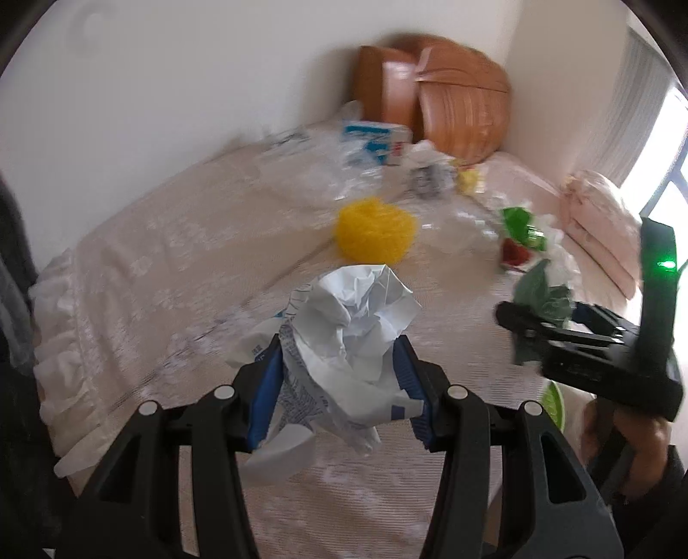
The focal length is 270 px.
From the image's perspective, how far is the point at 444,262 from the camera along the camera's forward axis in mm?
298

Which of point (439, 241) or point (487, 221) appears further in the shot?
point (487, 221)

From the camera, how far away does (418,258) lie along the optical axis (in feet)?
0.968

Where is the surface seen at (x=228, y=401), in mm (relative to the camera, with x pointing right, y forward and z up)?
(-33, 68, -36)

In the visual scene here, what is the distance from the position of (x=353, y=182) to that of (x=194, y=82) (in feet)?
1.004

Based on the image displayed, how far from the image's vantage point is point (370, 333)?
11.9 cm

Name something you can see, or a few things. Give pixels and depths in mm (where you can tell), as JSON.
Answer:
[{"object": "yellow mesh cup", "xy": [374, 234]}, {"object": "bench", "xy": [172, 267], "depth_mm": 254}, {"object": "crumpled white paper wad", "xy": [353, 327], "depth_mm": 116}]

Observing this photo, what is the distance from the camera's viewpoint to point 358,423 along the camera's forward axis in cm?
8.8

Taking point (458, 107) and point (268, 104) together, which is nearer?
point (268, 104)

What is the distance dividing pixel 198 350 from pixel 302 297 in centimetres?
14.9

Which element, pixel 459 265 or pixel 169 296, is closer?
pixel 169 296

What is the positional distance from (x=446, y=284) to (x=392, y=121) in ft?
1.423

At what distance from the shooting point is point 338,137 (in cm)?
35.6

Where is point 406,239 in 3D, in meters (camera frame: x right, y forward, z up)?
(0.068, 0.263, 0.041)

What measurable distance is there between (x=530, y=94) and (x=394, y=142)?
1658 millimetres

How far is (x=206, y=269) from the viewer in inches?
10.13

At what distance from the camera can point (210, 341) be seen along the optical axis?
213 millimetres

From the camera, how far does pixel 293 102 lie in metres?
0.437
